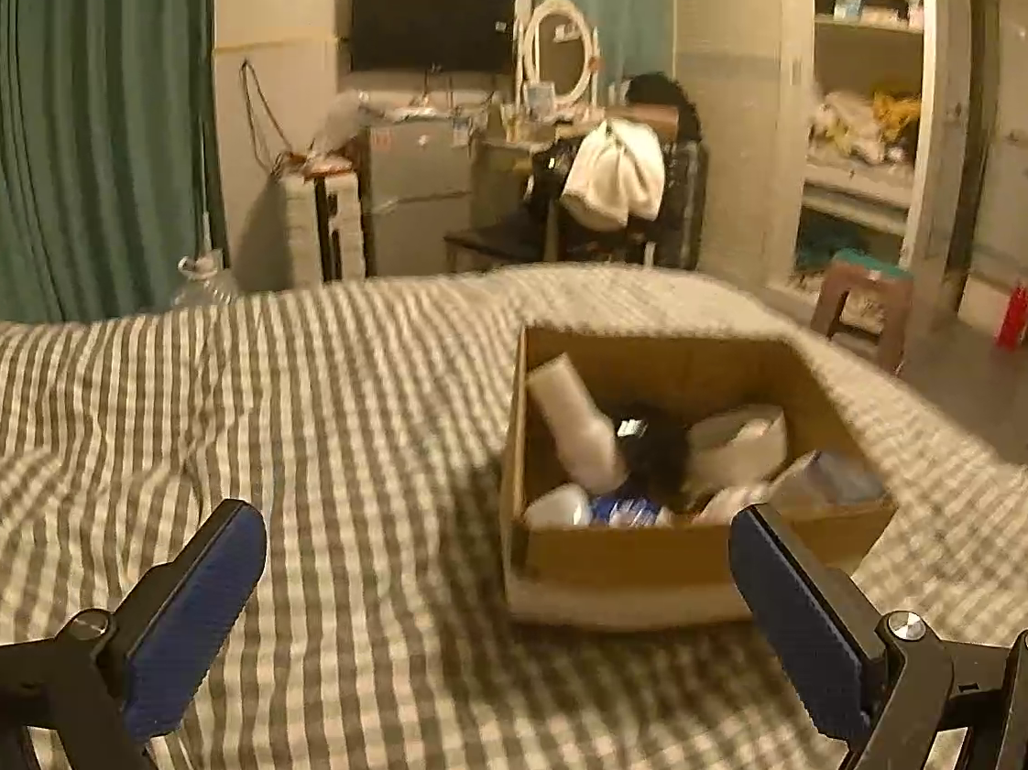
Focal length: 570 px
(1) For a person standing where the camera is and facing the same way, which hand, left or right, is nearer to the white pouch at (738, 443)?
Solution: Right.
(2) If I drag the white bottle at (578, 429) straight away from the white pouch at (738, 443), which way does it move in the image, right or left?
Solution: Left.
